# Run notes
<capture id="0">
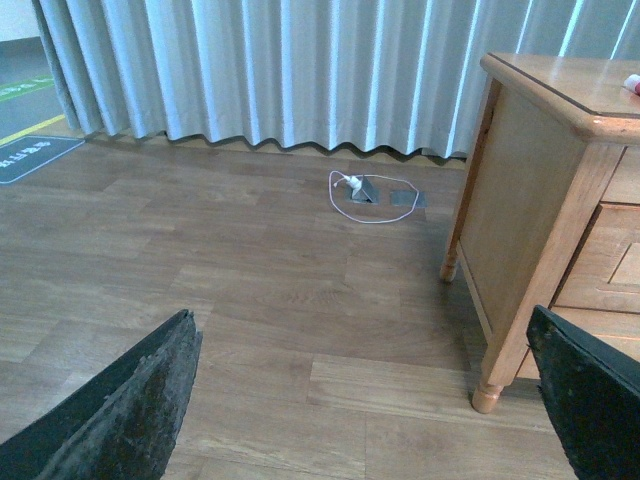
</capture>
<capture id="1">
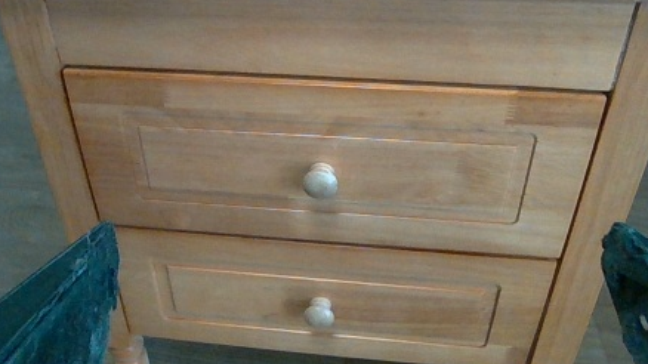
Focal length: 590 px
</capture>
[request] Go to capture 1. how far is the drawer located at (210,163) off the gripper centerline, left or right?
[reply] left: 7.6 cm
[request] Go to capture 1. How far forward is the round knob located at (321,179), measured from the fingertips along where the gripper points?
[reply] 25.6 cm
